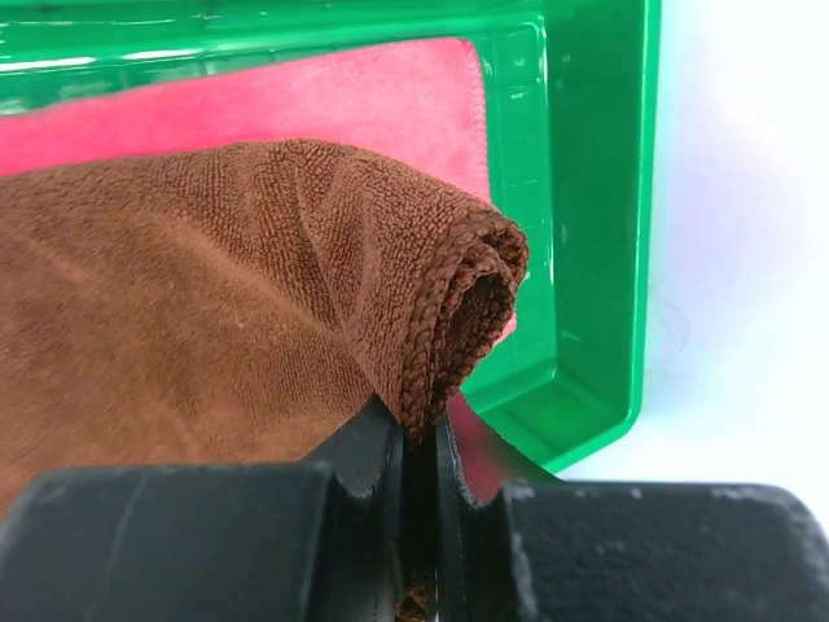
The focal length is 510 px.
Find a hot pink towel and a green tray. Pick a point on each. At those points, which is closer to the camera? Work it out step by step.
Hot pink towel: pixel (407, 103), depth ~ 22.4 cm
Green tray: pixel (567, 65), depth ~ 25.6 cm
Depths: 22.4 < 25.6
Closer to the camera: hot pink towel
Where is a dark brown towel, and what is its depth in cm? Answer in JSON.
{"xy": [205, 305], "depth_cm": 16.1}
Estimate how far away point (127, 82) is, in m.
0.182
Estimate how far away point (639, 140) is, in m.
0.236
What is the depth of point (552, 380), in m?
0.341
